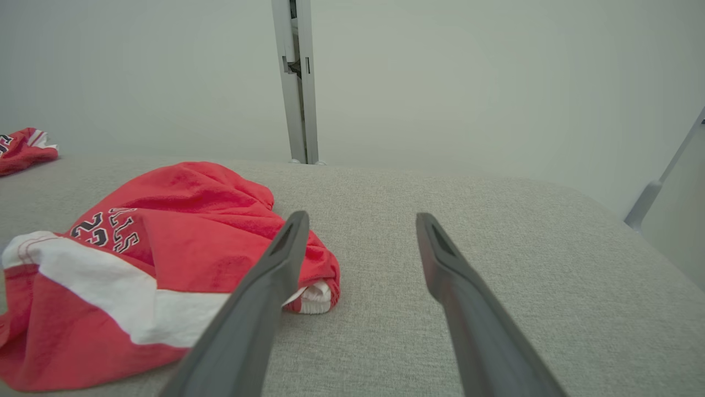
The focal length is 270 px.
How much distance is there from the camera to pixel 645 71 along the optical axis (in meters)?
0.576

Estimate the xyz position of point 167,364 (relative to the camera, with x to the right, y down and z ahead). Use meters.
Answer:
(-0.125, 0.113, 0.179)

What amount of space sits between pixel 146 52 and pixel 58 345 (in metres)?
0.727

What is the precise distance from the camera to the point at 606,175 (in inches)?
28.05

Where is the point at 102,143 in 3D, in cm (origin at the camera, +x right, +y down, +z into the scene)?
(-74.5, -16.3, 78.5)

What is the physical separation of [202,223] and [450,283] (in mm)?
198

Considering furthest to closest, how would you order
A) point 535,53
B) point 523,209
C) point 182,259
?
point 535,53 > point 523,209 > point 182,259

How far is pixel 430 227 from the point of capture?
0.318 feet

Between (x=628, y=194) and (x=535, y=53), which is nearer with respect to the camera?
(x=535, y=53)

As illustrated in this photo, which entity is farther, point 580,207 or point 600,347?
point 580,207

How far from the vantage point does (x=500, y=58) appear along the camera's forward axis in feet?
1.954

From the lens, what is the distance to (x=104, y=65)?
26.24 inches

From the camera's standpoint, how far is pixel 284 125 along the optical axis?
0.719 metres

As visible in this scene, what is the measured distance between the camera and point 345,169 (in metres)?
0.440

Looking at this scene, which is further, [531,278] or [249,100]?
[249,100]

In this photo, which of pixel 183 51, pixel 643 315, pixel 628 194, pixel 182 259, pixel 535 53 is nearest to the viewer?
pixel 182 259

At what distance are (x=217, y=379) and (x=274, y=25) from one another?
706mm

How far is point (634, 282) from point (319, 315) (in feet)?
0.982

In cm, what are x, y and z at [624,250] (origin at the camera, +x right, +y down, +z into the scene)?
(30.3, 5.8, 29.0)

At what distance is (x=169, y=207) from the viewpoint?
0.800ft

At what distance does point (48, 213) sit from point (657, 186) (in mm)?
1255

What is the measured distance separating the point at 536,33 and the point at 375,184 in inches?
20.61

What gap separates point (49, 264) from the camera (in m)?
0.178
